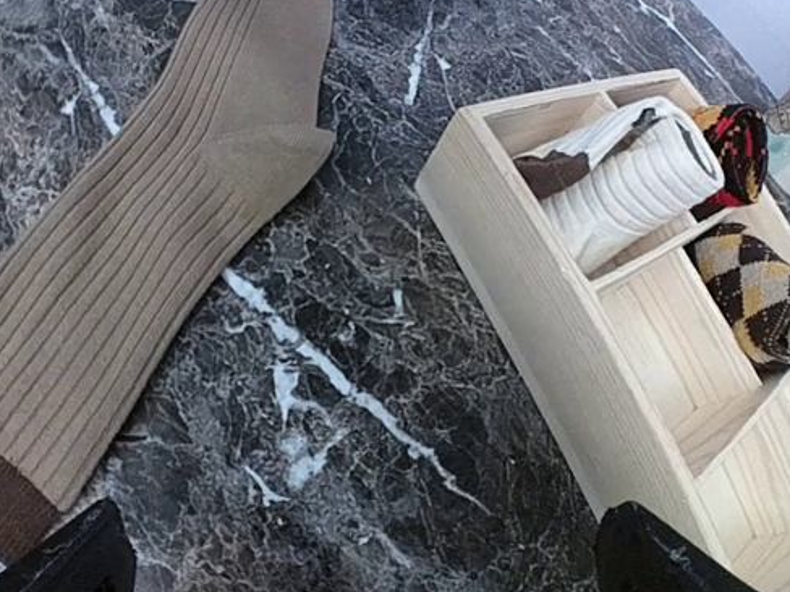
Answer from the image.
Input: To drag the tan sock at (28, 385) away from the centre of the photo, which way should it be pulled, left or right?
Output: left
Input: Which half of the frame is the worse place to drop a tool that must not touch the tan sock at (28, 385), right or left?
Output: left
